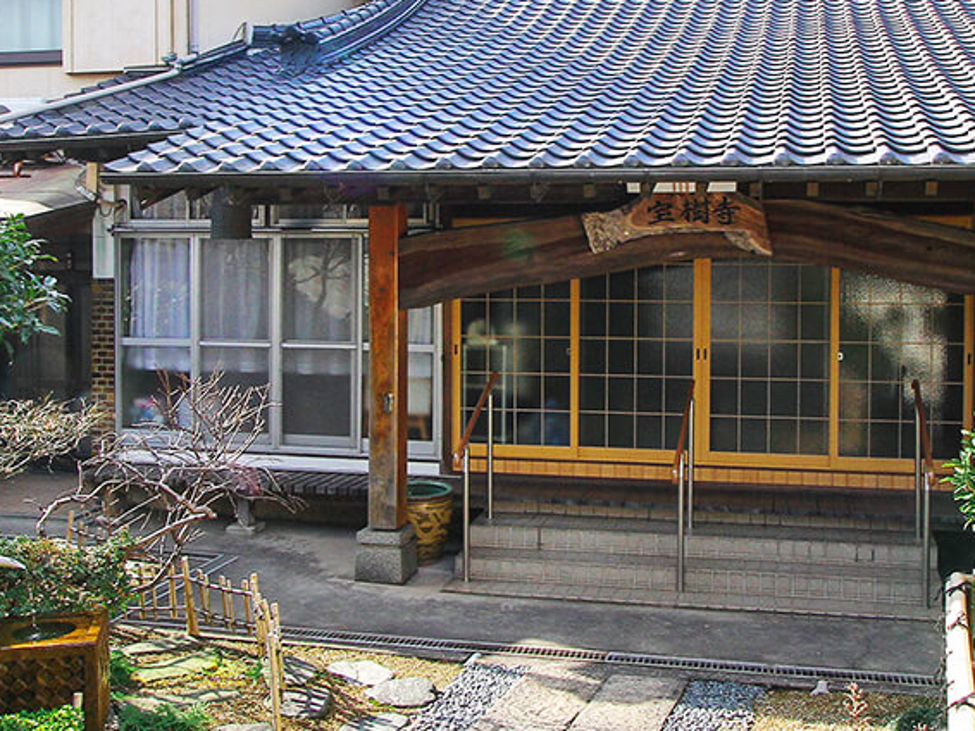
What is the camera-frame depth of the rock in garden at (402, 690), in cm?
658.6
